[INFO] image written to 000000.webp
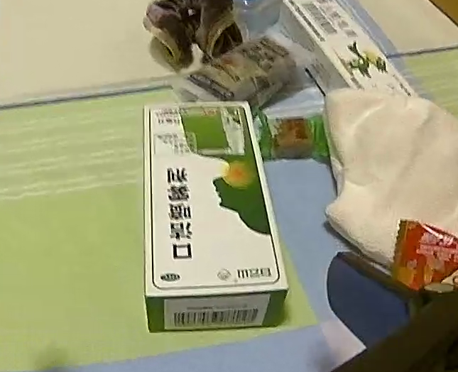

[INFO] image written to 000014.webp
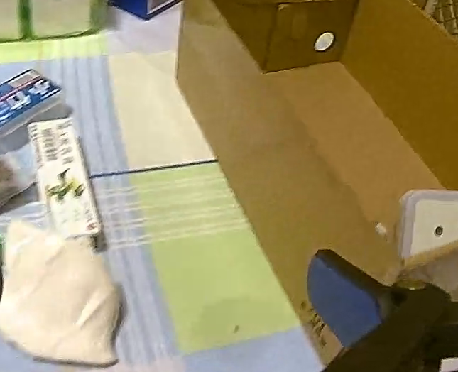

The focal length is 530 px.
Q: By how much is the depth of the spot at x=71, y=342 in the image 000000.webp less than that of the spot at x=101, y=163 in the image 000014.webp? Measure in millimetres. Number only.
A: 247
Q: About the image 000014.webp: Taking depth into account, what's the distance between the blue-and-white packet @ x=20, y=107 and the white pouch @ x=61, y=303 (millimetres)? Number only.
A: 204
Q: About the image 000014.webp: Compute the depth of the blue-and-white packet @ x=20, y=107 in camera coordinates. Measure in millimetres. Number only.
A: 445
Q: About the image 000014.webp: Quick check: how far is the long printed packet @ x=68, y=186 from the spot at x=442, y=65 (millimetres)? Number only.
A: 359
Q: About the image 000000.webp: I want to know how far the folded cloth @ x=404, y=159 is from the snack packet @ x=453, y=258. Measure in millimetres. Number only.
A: 54
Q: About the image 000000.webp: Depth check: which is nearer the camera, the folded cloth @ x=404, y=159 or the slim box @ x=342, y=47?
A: folded cloth
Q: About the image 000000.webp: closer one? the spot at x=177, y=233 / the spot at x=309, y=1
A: spot at x=177, y=233
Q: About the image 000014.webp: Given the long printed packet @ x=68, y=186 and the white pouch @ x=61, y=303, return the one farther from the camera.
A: long printed packet
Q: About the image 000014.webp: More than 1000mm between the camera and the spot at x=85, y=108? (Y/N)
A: N.
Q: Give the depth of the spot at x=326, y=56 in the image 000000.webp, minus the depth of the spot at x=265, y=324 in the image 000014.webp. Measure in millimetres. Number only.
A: -59
